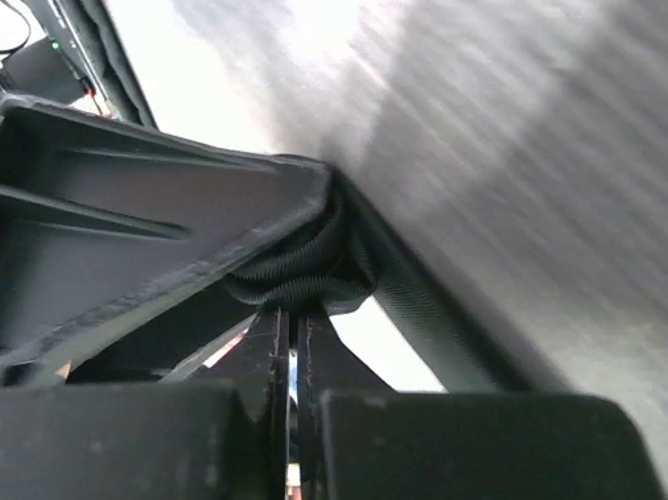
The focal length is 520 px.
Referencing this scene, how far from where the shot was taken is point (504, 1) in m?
0.062

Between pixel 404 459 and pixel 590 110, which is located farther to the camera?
pixel 590 110

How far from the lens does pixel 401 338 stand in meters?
0.170

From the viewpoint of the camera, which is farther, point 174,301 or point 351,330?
point 351,330

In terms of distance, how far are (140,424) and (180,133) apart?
287 mm

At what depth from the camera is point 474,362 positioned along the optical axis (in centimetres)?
12.5

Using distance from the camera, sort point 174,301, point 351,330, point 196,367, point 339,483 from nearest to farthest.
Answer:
point 339,483 → point 174,301 → point 196,367 → point 351,330

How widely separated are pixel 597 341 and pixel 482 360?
1.52 inches

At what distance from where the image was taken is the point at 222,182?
12.8 cm

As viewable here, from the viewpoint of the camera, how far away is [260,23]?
0.396ft

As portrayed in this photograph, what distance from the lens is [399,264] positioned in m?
0.131

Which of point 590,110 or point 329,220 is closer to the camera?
point 590,110

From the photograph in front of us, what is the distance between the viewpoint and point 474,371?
12.8cm

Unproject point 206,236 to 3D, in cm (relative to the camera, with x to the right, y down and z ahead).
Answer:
(-3.0, -0.3, 12.2)

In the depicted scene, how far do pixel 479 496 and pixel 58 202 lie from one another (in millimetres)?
117

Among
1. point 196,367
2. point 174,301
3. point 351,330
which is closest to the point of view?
point 174,301

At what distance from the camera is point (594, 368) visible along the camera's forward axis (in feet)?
0.305

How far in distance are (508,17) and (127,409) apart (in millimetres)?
60

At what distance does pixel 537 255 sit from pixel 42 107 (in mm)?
117

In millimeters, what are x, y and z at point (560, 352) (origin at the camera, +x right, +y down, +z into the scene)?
(43, 19, 99)

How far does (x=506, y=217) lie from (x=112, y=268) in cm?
8.7

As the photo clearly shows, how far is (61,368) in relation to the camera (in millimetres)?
112

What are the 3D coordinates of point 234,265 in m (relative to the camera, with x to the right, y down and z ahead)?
(-0.024, 0.004, 0.124)
